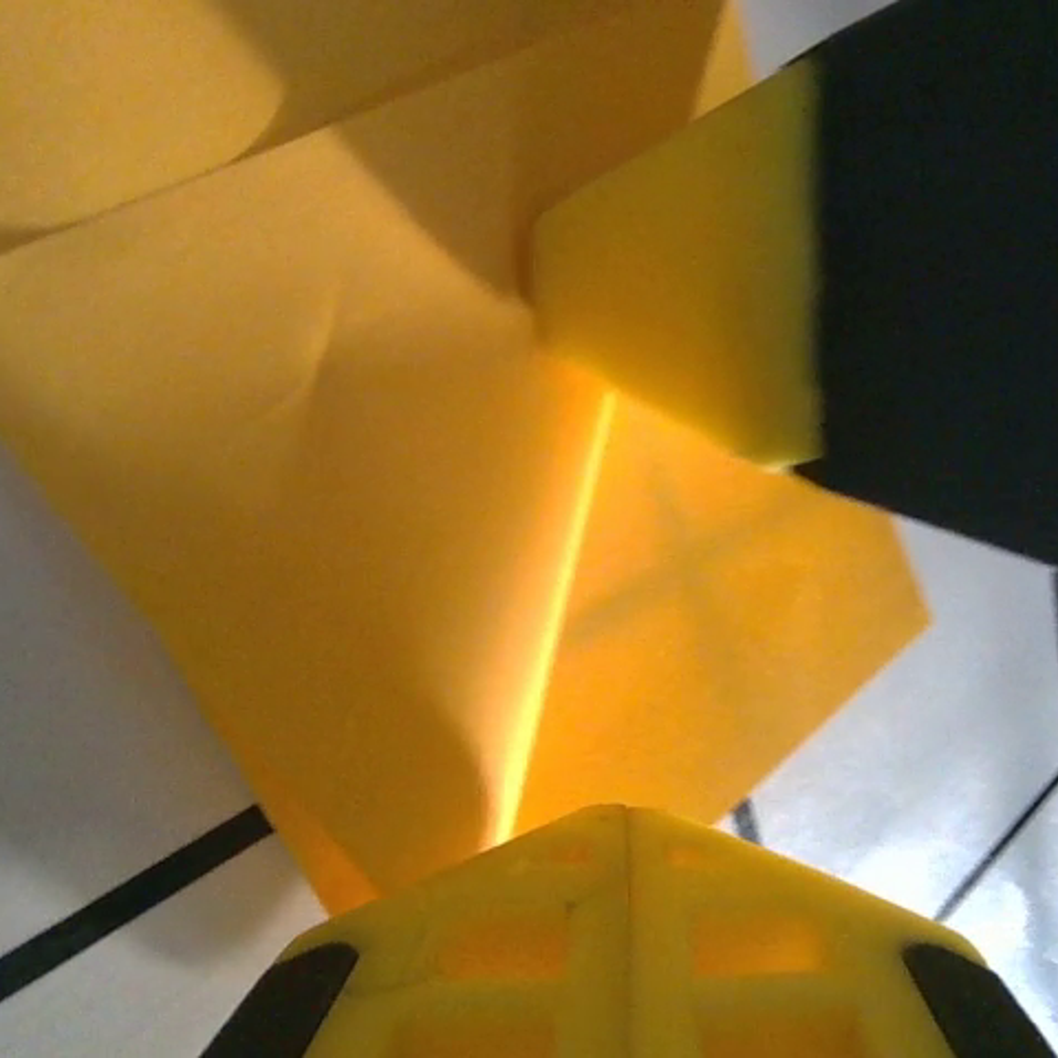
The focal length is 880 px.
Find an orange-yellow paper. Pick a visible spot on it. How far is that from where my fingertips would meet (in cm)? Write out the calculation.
Where the fingertips would meet: at (619, 851), depth ≈ 9.4 cm
Orange-yellow paper: at (270, 380), depth ≈ 8.4 cm
Forward = object depth − fingertip depth = 8.4 − 9.4 = -1.0 cm
Right of the fingertips ≈ -3.4 cm
Down from the fingertips ≈ -4.9 cm
Distance = √(forward² + right² + down²) = √((-1.0)² + (-3.4)² + (-4.9)²) = 6.0 cm
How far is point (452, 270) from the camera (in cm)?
9.4
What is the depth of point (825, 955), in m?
0.067
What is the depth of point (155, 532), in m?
0.079
